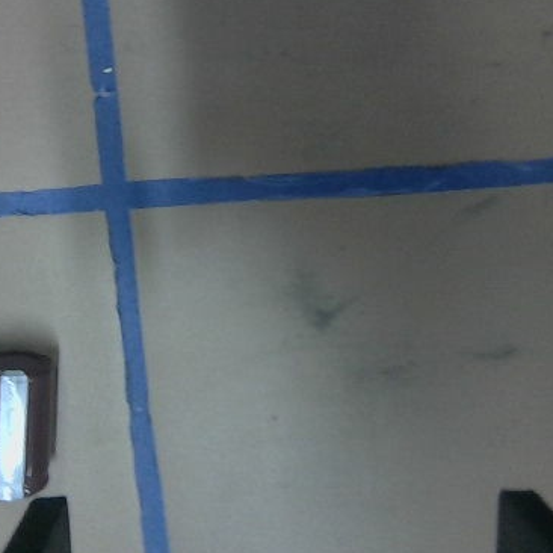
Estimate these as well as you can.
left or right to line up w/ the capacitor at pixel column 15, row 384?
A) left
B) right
A
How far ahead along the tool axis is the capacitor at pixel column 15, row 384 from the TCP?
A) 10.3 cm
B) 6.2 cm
A
